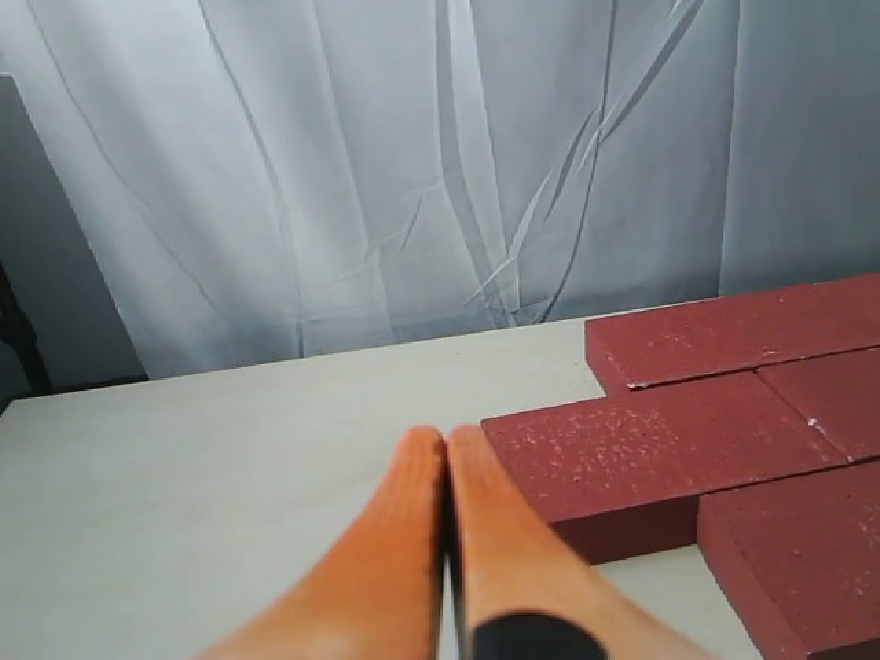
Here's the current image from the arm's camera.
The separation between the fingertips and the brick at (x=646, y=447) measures forty-three centimetres.
